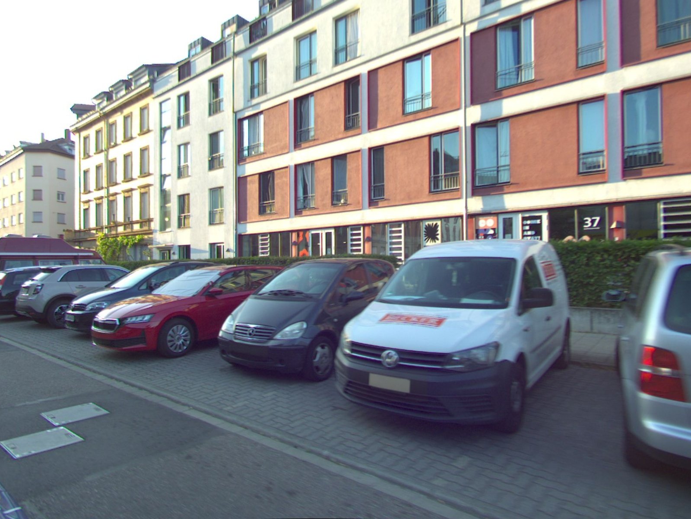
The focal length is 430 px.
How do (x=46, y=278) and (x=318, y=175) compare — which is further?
(x=318, y=175)

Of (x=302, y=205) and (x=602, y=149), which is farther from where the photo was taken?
(x=302, y=205)

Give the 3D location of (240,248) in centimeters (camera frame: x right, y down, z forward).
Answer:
(-648, -67, 2612)

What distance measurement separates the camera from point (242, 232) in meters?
25.8

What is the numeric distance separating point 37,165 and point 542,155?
60.3 meters

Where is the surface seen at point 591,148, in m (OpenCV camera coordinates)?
(8.22, -3.63, 15.00)

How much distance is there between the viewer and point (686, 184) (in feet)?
43.7

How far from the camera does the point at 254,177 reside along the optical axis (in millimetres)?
25285

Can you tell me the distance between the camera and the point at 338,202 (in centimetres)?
2164

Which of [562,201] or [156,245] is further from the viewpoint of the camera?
[156,245]

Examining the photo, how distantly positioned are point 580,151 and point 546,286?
12.8 m

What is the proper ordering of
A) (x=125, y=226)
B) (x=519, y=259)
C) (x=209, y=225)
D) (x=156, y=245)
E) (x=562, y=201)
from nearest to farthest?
(x=519, y=259) → (x=562, y=201) → (x=209, y=225) → (x=156, y=245) → (x=125, y=226)

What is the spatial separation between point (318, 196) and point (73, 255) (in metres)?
11.5

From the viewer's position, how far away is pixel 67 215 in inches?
2187

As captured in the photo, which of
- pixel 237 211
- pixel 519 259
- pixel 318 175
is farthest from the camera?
pixel 237 211

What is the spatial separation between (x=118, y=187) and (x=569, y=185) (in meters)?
34.8

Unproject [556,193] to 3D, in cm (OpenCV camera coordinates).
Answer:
(728, -220, 1542)

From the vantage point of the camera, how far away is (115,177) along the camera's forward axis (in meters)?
36.7

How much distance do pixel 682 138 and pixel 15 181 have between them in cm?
6900

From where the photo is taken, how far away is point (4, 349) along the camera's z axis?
774 cm

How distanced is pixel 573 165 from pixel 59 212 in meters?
60.3

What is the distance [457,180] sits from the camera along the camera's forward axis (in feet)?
58.0

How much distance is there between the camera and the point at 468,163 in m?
17.3
